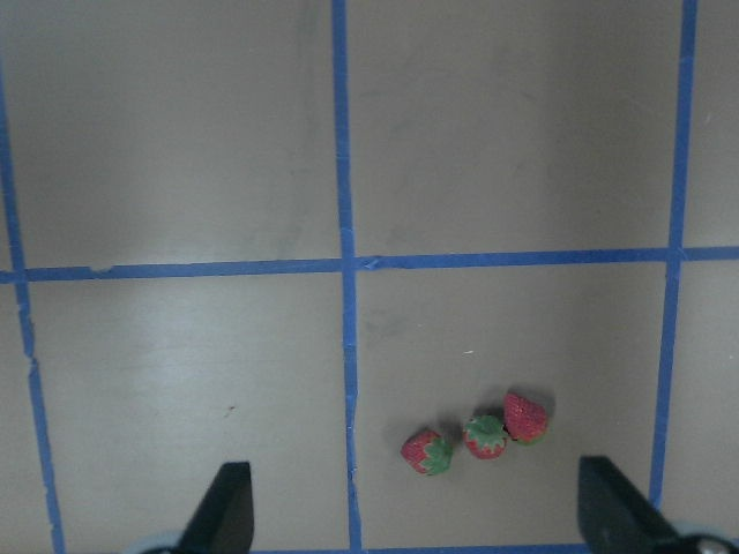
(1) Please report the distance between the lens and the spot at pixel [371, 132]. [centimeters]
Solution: 37.3 centimetres
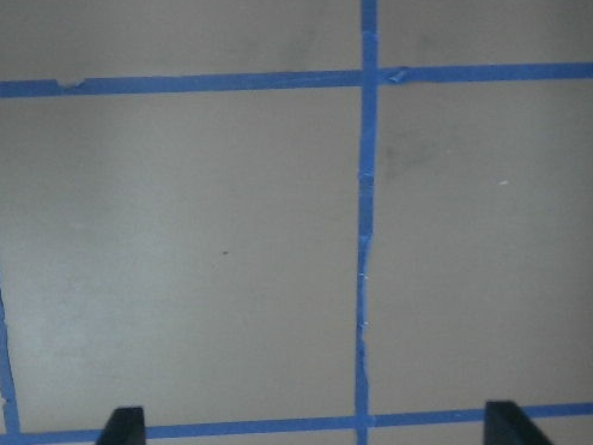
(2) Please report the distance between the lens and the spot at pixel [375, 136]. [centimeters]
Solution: 35.4 centimetres
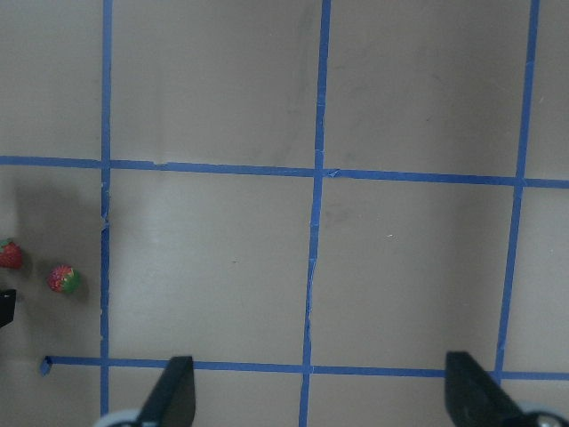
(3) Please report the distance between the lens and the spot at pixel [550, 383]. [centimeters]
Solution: 50.8 centimetres
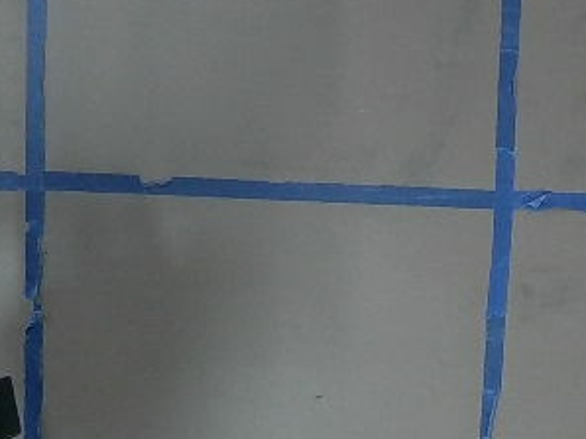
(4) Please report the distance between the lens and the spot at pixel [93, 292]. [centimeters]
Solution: 49.7 centimetres
